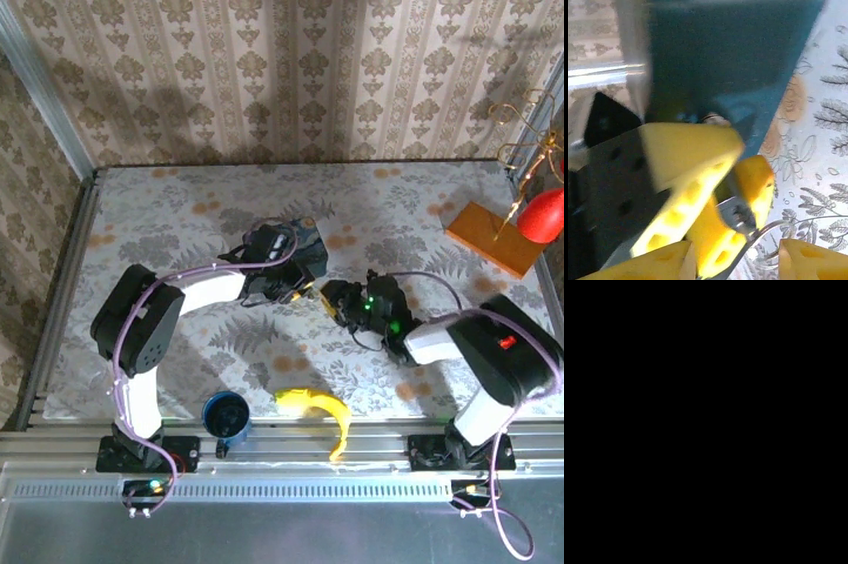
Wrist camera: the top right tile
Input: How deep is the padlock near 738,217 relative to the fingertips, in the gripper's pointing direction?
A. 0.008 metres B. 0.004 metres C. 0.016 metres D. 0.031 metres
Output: D
